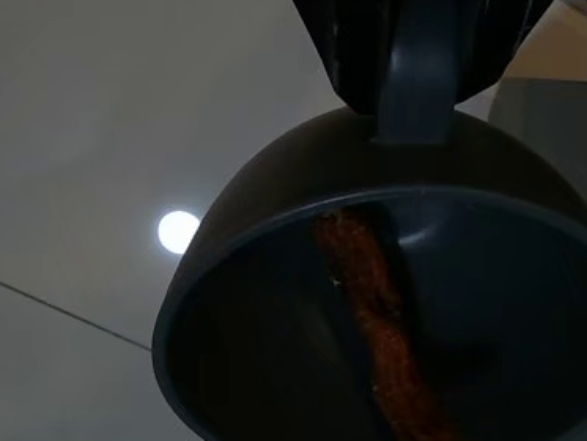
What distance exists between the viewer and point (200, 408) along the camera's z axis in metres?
0.137

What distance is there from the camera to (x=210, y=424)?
0.138 metres

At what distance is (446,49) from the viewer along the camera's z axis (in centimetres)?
7.6

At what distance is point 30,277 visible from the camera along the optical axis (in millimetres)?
663

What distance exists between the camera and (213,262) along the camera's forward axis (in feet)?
0.317

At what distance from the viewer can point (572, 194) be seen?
0.318ft

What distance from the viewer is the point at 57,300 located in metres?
0.669

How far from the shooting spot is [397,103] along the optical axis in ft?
0.267

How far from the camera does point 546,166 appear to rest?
0.100m
